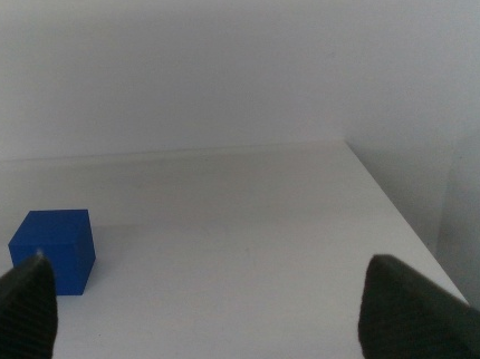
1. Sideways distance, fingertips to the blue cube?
Left: 4.3 in
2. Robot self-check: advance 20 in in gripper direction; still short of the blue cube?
No
